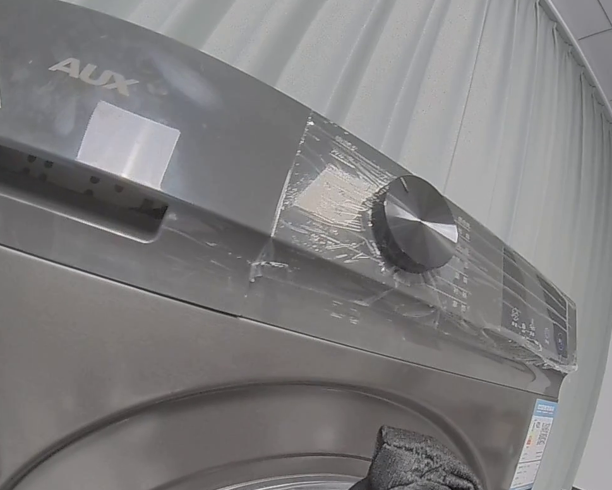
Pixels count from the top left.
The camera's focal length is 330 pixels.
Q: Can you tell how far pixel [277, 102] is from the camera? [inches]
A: 7.4
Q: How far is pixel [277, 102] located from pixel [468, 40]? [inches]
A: 54.4
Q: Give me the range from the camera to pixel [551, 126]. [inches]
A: 53.8
